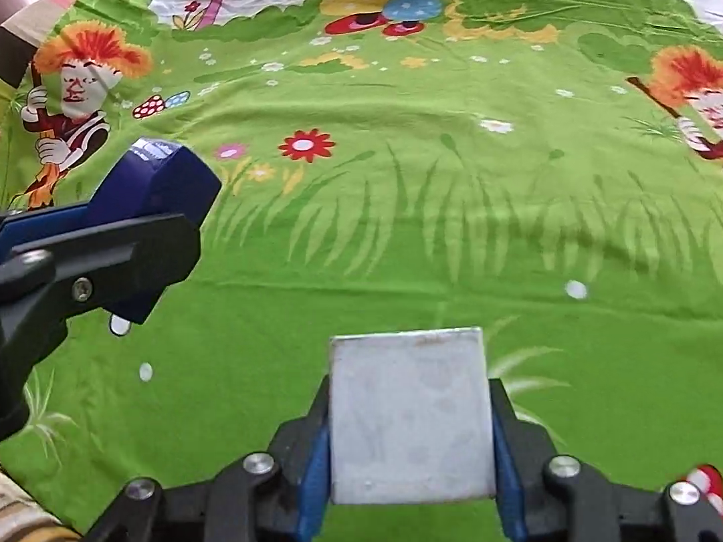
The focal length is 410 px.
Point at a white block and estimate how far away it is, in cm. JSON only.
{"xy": [409, 399], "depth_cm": 9.5}
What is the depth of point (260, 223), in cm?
22.7
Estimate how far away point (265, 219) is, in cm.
22.8
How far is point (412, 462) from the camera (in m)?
0.09
